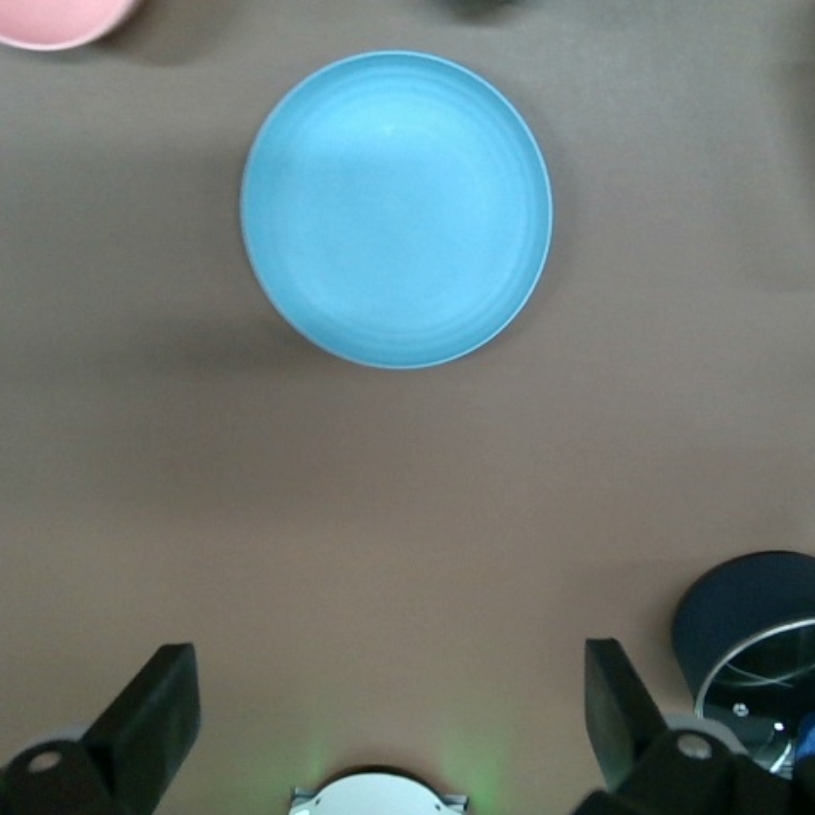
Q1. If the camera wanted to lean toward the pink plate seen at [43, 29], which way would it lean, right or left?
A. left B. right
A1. A

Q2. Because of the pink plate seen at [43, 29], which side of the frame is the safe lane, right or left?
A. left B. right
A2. B

